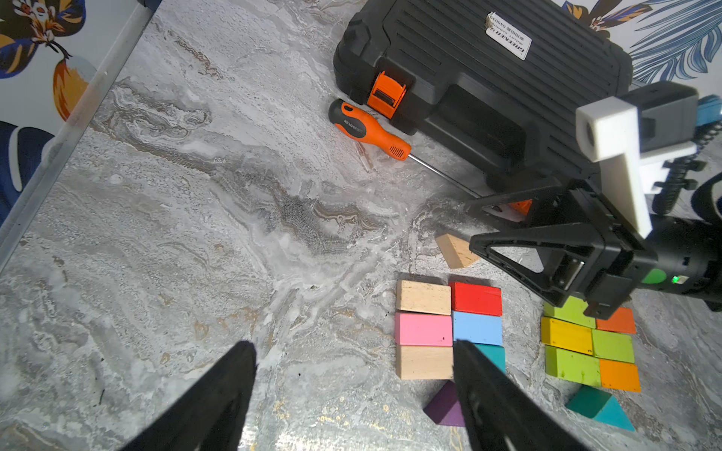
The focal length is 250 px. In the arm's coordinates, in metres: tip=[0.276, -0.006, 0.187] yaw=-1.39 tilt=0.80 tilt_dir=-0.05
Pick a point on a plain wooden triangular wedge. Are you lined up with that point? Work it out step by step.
Plain wooden triangular wedge: pixel (455, 249)
Spot straight below the gripper: (317, 319)
Offset right in the image ~ 0.153 m
Offset up in the image ~ 0.069 m
Image right, in the arm's axes = (cos(yaw), sin(yaw)) = (cos(-1.39), sin(-1.39)) = (0.180, -0.984)
Image up, in the arm's axes = (-sin(yaw), cos(yaw)) = (0.984, 0.180)
Move = offset right * image right + offset up * image up = 0.153 * (0.180, -0.984) + 0.069 * (0.984, 0.180) = (0.095, -0.138) m
Target = tip + move = (0.276, -0.006) + (0.095, -0.138) = (0.371, -0.144) m
Distance to move = sqrt(0.095**2 + (-0.138)**2) = 0.168 m
Lined up (within 0.02 m)? 0.168 >= 0.02, so no
